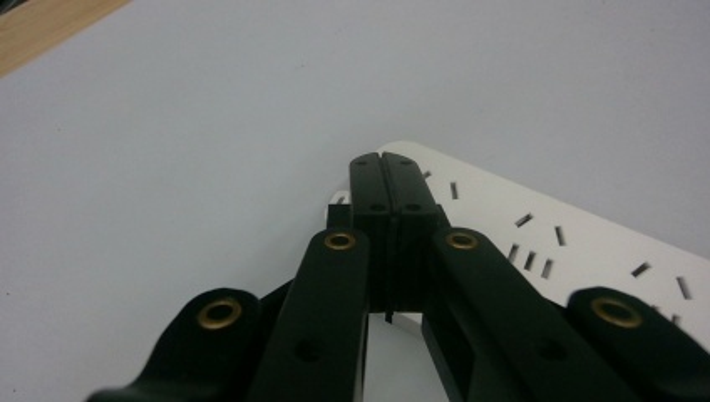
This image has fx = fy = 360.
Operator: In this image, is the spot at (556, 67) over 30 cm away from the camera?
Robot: No
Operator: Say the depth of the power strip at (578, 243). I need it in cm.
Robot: From where the picture was taken, the power strip at (578, 243) is about 13.4 cm away.
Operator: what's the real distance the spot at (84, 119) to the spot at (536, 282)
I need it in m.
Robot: The real-world distance between the spot at (84, 119) and the spot at (536, 282) is approximately 0.253 m.
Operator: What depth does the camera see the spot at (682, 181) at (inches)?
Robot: The range from the camera to the spot at (682, 181) is 6.8 in.
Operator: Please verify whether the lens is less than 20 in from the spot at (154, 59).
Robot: Yes
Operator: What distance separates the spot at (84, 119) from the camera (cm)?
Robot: The spot at (84, 119) lies at roughly 21.4 cm from the camera.
